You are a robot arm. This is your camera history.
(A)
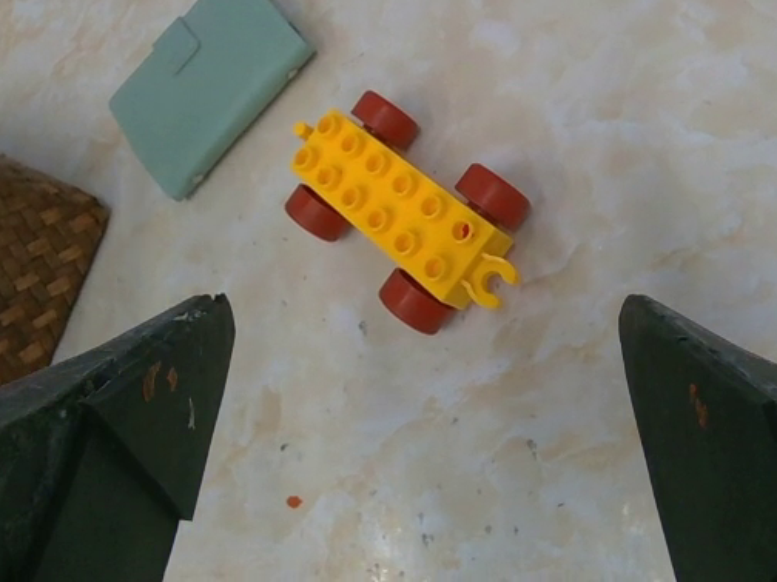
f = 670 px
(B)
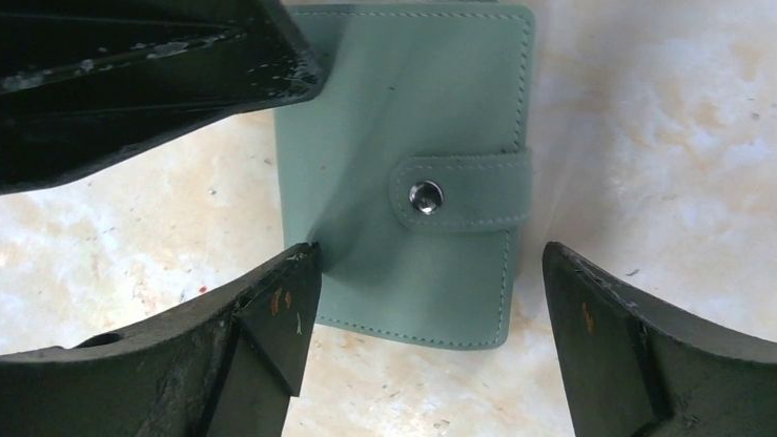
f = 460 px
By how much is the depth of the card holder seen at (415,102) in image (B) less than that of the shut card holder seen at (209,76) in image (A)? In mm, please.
204 mm
